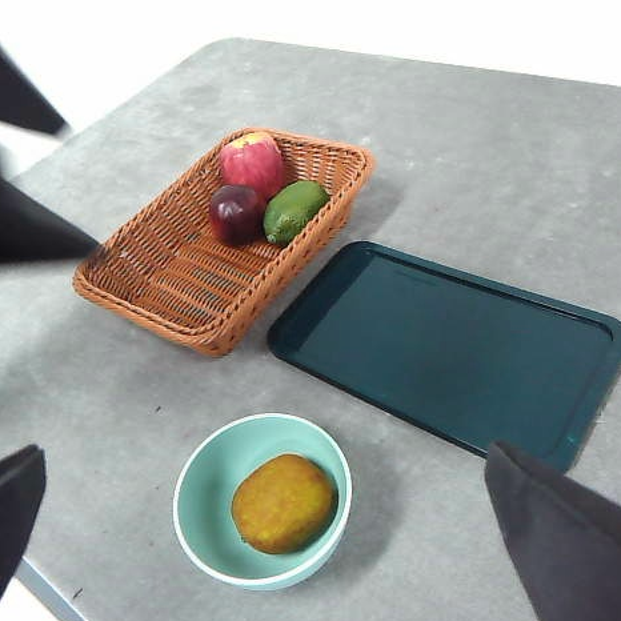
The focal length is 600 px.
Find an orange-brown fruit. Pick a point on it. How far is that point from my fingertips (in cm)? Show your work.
Where the fingertips would meet: at (270, 462), depth ≈ 12.3 cm
Orange-brown fruit: at (283, 503), depth ≈ 40.1 cm
Ahead = object depth - fingertip depth = 40.1 - 12.3 = 27.8 cm
Right of the fingertips ≈ 1.1 cm
Down from the fingertips ≈ 9.4 cm
Total distance = √(ahead² + right² + down²) = √(27.8² + 1.1² + 9.4²) = 29.4 cm
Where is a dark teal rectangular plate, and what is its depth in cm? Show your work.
Location: (449, 348)
Edge pixels: (288, 306), (605, 404)
Span in the image = √((605 - 288)² + (404 - 306)²) = 332 px
Actual span ≈ 27.1 cm
Depth = focal length × actual span / span in the image = 600 × 27.1 / 332 = 49.0 cm
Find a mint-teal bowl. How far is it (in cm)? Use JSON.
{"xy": [212, 469], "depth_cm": 44.3}
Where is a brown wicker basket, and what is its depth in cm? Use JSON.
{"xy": [176, 275], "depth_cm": 62.8}
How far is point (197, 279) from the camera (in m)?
0.618
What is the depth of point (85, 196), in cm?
78.4
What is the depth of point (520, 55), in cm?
76.1
